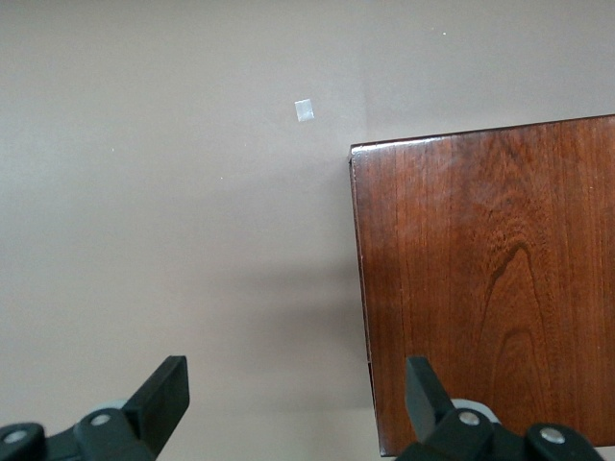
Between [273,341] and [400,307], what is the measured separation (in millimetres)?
306

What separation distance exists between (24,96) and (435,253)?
26.43 inches

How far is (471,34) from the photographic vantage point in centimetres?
53.2

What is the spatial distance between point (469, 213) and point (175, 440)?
64.1 centimetres

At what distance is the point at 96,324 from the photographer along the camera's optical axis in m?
0.647

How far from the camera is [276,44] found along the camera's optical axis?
0.554 meters

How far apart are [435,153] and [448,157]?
0.013 m

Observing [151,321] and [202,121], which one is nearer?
[202,121]

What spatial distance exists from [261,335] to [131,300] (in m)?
0.233

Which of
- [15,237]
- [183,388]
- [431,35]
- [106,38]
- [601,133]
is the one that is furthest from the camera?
[15,237]

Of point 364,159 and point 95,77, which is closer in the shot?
point 364,159

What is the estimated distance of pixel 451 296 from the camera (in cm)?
38.0

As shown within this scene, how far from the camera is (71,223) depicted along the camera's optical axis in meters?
0.622

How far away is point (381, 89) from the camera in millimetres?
553

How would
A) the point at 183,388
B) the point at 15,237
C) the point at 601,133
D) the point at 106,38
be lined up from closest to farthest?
1. the point at 183,388
2. the point at 601,133
3. the point at 106,38
4. the point at 15,237

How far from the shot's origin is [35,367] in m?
0.669

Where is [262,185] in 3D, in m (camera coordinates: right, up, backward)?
(-0.075, 0.077, -0.589)

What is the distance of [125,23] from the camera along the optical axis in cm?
56.5

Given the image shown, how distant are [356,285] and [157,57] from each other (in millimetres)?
473

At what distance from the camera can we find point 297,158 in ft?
1.897

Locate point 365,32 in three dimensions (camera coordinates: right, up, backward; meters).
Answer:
(0.081, 0.297, -0.542)

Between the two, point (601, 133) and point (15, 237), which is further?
point (15, 237)

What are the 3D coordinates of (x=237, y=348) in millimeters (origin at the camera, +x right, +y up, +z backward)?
(-124, -194, -634)
